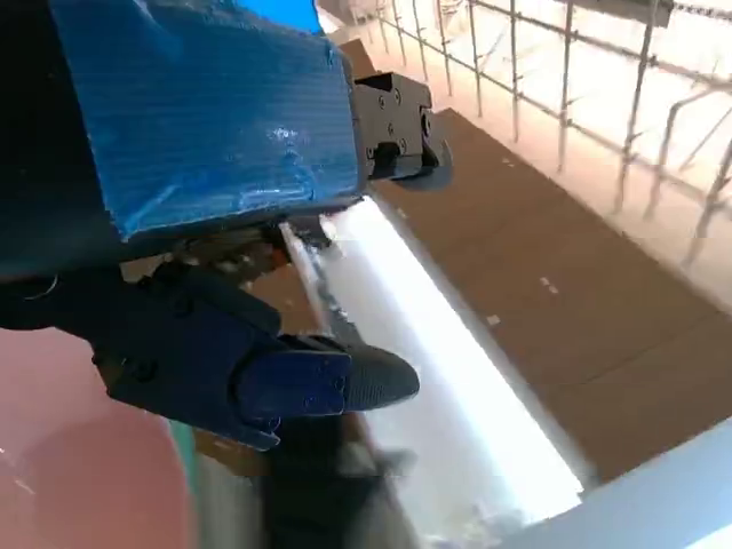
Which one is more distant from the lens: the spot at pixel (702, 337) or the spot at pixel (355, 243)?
spot at pixel (355, 243)
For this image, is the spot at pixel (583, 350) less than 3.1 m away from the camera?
Yes.
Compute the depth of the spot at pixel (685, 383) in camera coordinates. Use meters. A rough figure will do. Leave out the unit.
1.6
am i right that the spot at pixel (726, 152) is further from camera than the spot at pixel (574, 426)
Yes.
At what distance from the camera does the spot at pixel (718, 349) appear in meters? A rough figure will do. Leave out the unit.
1.7
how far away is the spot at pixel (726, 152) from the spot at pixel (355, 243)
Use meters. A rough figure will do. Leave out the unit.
2.1
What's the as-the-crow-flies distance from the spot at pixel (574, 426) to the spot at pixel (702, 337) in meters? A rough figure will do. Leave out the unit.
0.6
